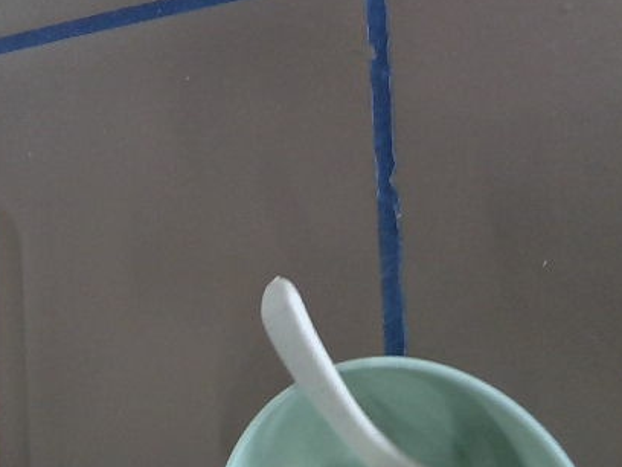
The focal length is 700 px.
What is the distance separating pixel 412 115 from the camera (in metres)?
0.310

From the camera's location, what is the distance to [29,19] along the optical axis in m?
0.390

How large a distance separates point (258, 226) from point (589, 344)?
5.92 inches

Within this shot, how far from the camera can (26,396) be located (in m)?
0.367

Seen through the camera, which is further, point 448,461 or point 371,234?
point 371,234

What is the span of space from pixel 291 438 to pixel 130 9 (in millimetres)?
235

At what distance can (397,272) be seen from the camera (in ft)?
1.004

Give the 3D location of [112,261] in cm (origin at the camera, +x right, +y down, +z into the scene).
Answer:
(-10.1, 1.4, 35.6)

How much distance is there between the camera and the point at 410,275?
0.304m

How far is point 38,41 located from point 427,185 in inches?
9.20

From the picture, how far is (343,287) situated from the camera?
1.029 feet

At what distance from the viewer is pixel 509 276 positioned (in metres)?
0.290

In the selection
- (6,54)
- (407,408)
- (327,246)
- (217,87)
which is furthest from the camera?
(6,54)

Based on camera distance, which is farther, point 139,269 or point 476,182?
point 139,269

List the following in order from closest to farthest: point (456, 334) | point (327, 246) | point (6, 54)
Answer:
1. point (456, 334)
2. point (327, 246)
3. point (6, 54)

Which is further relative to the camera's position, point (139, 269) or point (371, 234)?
point (139, 269)

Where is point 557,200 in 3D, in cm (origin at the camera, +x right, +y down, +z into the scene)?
(9.9, -1.3, 28.6)

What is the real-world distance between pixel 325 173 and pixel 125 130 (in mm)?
112

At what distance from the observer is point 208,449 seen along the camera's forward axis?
0.329m

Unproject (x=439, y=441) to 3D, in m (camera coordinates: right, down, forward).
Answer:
(0.049, 0.080, 0.274)

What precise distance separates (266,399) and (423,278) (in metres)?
0.090

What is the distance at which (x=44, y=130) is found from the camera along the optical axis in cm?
37.9

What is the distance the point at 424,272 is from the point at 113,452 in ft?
0.577
